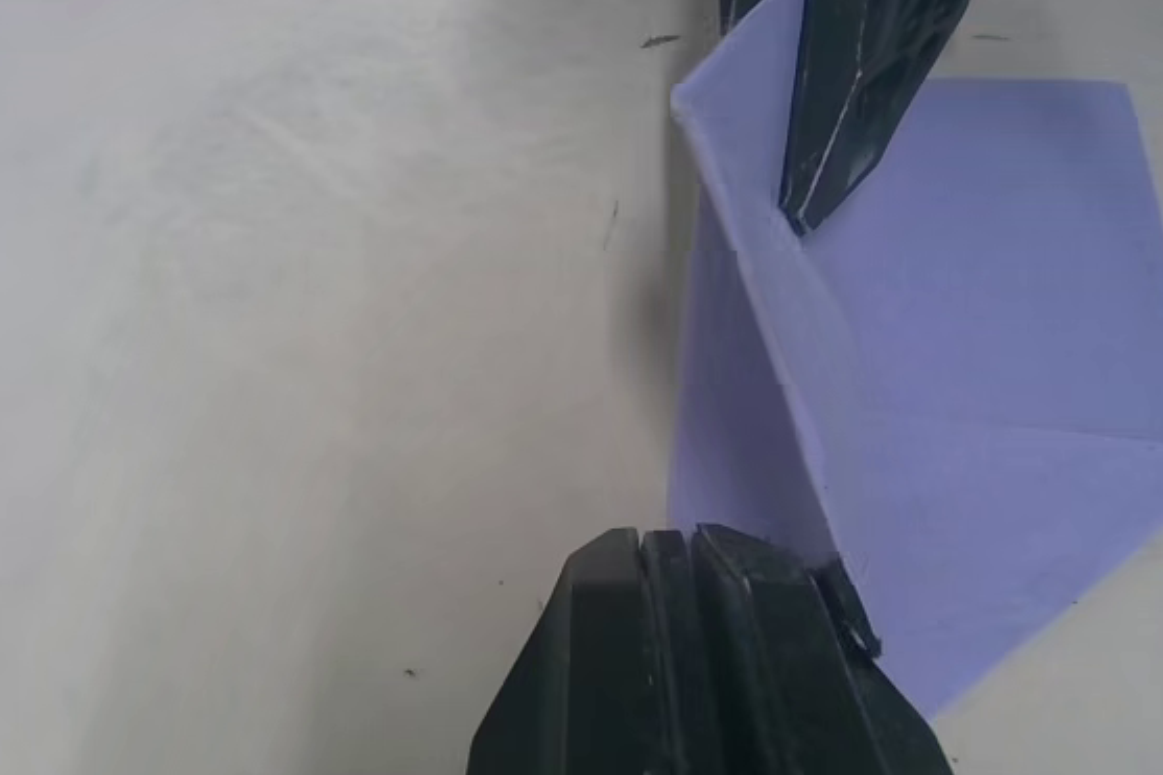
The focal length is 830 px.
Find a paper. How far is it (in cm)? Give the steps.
Pixel: (953, 389)
Edge pixels: (699, 68), (1116, 563)
Apparent span = sqrt((1116 - 699)^2 + (563 - 68)^2) = 647 px
True span: about 8.1 cm
Distance = focal length * true span / apparent span = 830 * 8.1 / 647 = 10.4 cm
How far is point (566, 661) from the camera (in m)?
0.065
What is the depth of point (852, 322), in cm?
11.7
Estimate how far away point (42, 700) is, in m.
0.104
